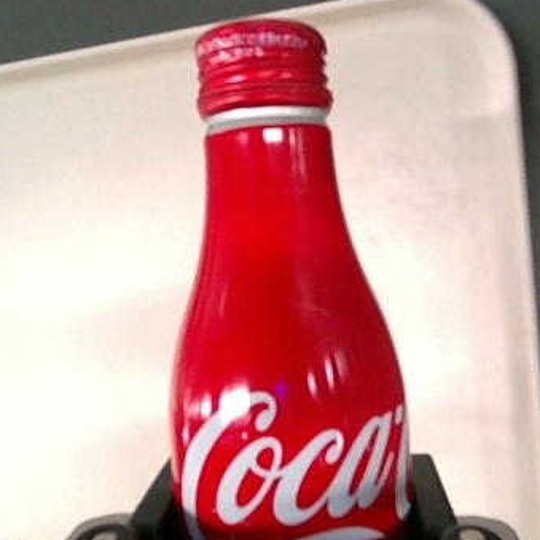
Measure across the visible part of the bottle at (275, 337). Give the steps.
True span ≈ 3.9 cm
Edges: (179, 344), (387, 331)
Apparent span = sqrt((387 - 179)^2 + (344 - 331)^2) = 208 px
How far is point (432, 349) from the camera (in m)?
0.251
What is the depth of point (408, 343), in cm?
25.3
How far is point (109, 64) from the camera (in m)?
0.267
